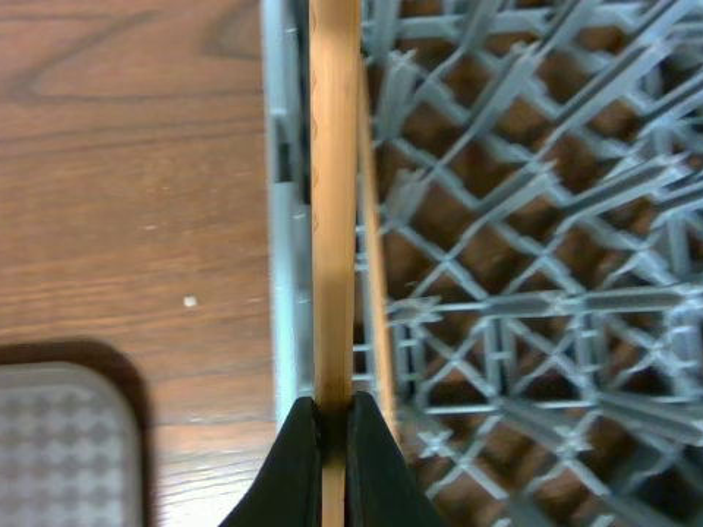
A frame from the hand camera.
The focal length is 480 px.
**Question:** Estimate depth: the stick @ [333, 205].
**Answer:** About 8.1 centimeters

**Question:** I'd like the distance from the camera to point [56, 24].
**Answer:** About 30.4 centimeters

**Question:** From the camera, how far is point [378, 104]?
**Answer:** About 28.5 centimeters

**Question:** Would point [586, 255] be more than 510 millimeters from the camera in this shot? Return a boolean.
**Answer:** False

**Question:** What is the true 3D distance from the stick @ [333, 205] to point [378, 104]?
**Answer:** About 22.2 centimeters

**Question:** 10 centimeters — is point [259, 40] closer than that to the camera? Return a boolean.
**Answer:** False

